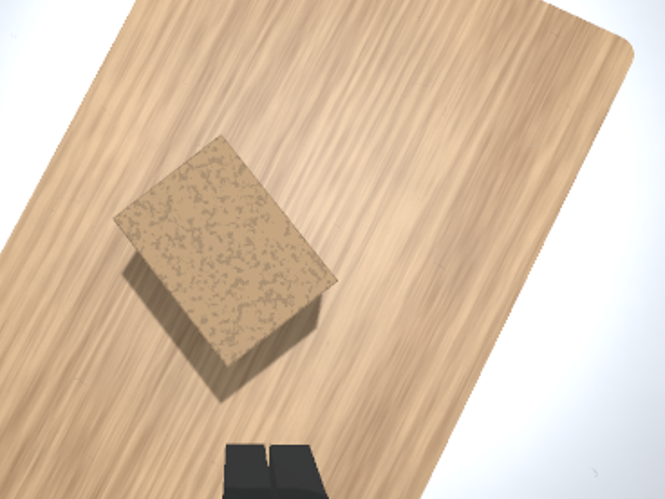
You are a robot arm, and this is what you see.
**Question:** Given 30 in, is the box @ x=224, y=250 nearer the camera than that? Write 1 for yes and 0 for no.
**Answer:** 1

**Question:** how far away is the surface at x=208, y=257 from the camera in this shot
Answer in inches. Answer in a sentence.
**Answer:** The camera sees the surface at x=208, y=257 at a depth of 13.8 in.

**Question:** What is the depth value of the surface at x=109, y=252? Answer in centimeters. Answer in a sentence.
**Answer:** The range from the camera to the surface at x=109, y=252 is 43.5 cm.

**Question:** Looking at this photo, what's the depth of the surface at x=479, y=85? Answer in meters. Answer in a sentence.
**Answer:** The surface at x=479, y=85 lies at roughly 0.466 m from the camera.

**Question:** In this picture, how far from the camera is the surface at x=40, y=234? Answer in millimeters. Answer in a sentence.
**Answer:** Looking through the camera, the surface at x=40, y=234 is about 433 mm away.

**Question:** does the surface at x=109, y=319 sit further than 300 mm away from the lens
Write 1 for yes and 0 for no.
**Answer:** 1

